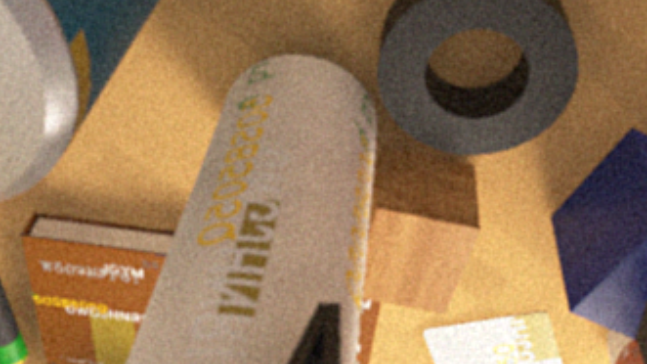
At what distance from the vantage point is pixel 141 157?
0.958ft

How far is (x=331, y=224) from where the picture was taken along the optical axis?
19.8cm

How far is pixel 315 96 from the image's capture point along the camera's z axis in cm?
23.4

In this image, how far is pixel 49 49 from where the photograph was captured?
13.7 centimetres

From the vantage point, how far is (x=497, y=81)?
255mm

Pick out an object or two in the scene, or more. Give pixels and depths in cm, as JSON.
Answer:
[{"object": "block", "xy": [419, 229], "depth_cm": 25.5}, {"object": "can", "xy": [251, 273], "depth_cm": 17.6}]

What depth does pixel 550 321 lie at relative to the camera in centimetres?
32.5

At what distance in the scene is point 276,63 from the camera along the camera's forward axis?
0.248m

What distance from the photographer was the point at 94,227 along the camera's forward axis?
0.315m
